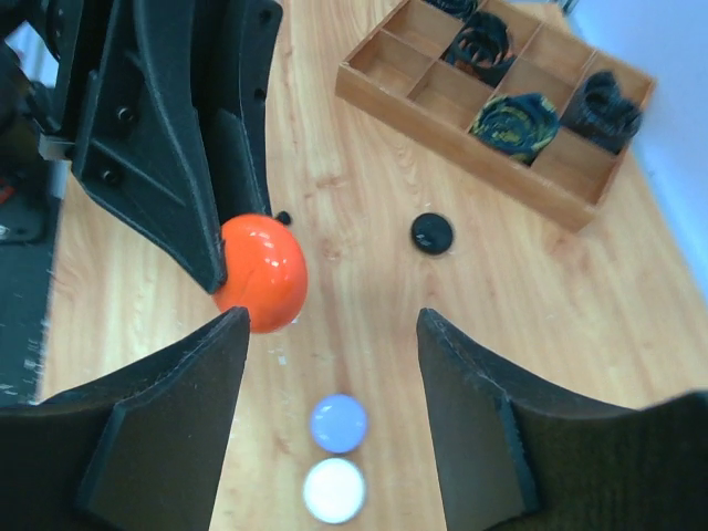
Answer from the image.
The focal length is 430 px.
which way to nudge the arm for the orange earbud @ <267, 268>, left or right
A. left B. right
A.
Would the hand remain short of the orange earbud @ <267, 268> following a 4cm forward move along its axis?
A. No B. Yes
A.
